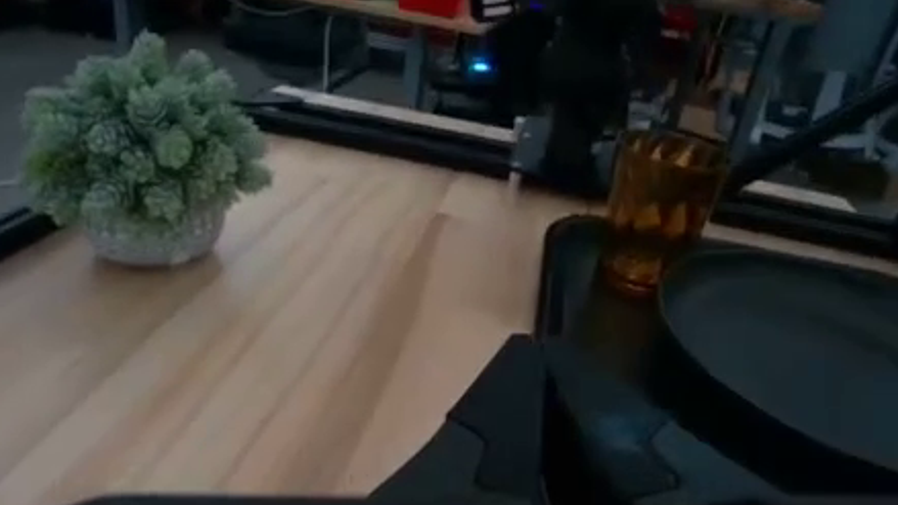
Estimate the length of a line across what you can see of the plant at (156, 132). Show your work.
Physical size: about 13.1 cm
Opposite edges: (27, 192), (231, 98)
Size in the image = sqrt((231 - 27)^2 + (192 - 98)^2) = 225 px
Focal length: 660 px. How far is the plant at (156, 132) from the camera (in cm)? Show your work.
Distance = focal length * physical size / size in the image = 660 * 13.1 / 225 = 38.4 cm
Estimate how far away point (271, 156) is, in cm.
65.1
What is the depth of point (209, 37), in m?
3.533
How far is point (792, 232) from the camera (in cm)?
68.9
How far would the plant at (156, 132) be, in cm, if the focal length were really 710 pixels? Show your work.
Distance = focal length * physical size / size in the image = 710 * 13.1 / 225 = 41.3 cm
